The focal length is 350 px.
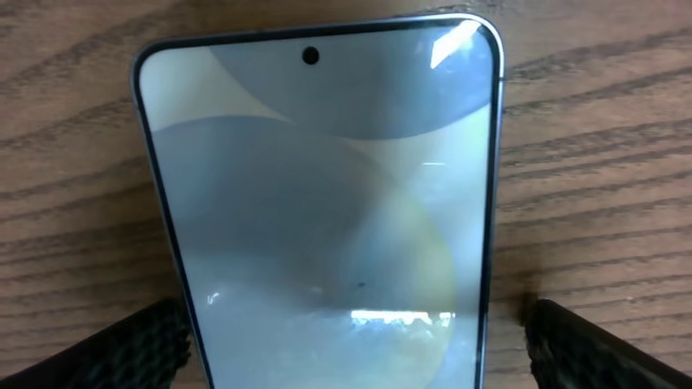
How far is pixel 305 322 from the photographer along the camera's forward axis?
0.089 meters

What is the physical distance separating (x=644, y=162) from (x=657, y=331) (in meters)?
0.052

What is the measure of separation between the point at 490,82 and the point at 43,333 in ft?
0.450

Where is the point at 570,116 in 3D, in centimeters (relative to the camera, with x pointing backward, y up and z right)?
(-8.1, 1.8, 5.2)

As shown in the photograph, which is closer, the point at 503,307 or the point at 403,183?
the point at 403,183

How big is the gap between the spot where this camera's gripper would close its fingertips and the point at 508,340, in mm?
49

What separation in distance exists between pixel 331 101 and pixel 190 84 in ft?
0.095

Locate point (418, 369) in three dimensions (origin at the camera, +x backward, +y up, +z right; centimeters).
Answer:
(-9.4, -4.7, 1.9)

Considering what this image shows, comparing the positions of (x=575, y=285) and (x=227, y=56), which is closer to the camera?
(x=227, y=56)

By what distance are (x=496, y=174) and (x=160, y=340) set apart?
90 millimetres

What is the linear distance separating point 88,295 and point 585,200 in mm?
135

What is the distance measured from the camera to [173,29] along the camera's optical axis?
0.248ft

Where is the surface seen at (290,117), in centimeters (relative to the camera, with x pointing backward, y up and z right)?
(-7.3, 1.6, -1.2)

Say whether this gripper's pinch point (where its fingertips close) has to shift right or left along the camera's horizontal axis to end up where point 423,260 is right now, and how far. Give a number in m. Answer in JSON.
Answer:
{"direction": "right", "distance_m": 0.019}

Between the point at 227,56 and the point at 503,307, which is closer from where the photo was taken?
the point at 227,56

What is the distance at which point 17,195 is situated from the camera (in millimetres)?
88

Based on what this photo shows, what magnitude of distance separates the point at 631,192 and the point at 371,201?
6.6 centimetres

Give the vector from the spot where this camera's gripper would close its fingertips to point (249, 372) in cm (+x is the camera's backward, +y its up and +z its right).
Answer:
(0.0, -1.5, -2.6)

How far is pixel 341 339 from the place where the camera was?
9.1 centimetres

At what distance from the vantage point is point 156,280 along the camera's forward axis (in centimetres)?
9.6

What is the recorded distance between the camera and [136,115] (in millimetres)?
82

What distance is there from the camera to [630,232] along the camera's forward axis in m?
0.090

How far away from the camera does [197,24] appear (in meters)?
0.075

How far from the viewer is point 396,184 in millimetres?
77
